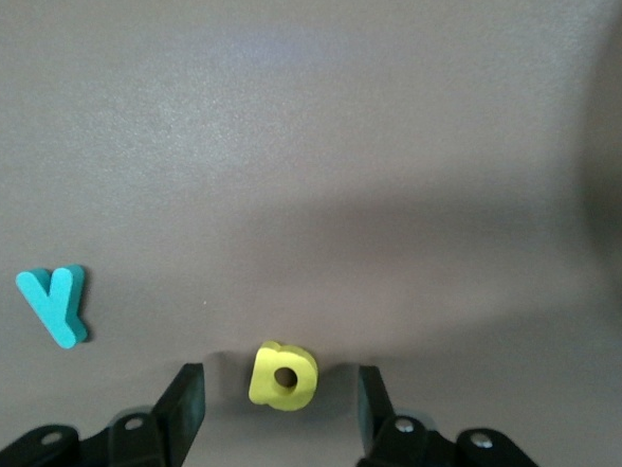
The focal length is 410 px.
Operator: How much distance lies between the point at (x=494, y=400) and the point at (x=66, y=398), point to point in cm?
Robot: Straight line: 17.8 centimeters.
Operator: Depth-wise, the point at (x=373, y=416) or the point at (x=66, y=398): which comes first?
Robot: The point at (x=373, y=416) sits closer.
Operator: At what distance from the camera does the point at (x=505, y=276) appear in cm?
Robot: Its depth is about 15.2 centimeters.
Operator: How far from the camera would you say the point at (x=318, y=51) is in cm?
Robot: I'd say 14.6 centimeters.
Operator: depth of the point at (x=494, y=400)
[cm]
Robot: It's about 16.0 centimeters away.
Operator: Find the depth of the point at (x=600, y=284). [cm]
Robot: It's 15.0 centimeters away.
